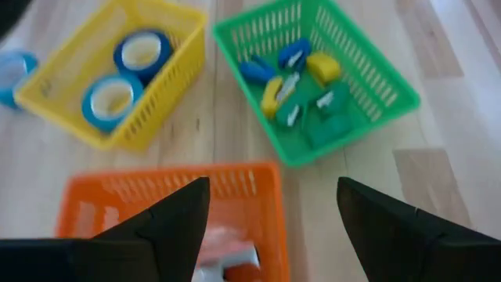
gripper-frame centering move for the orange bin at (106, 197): 5.0 inches left, 2.1 inches down
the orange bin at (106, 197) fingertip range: 6.3 inches
